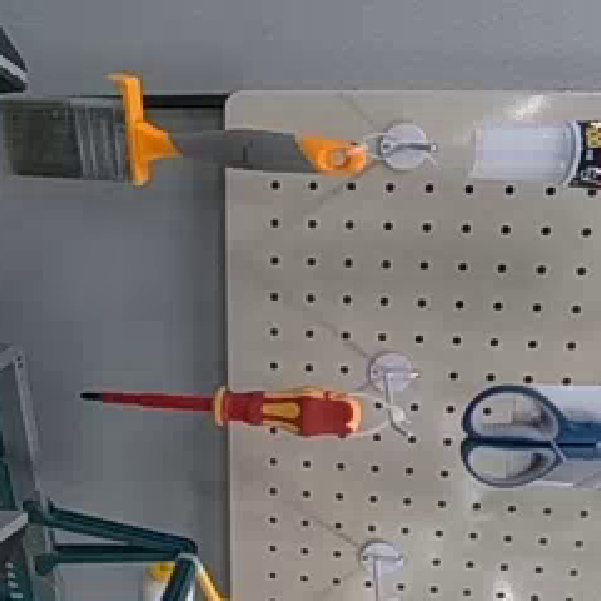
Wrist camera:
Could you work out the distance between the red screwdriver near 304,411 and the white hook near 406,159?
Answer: ~19.3 cm
